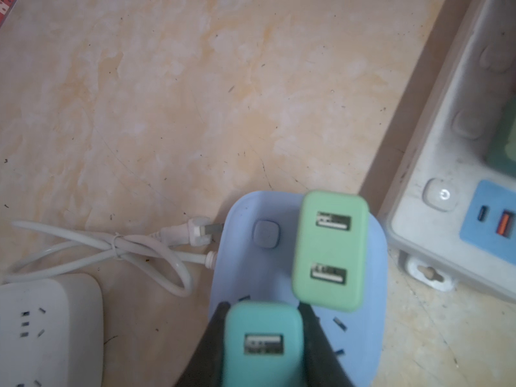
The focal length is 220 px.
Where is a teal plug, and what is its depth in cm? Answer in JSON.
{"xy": [263, 327], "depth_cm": 7.0}
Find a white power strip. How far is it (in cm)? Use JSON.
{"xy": [34, 325], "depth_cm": 15.2}
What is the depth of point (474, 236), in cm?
11.2
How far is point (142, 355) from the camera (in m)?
0.164
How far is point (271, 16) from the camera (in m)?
0.199
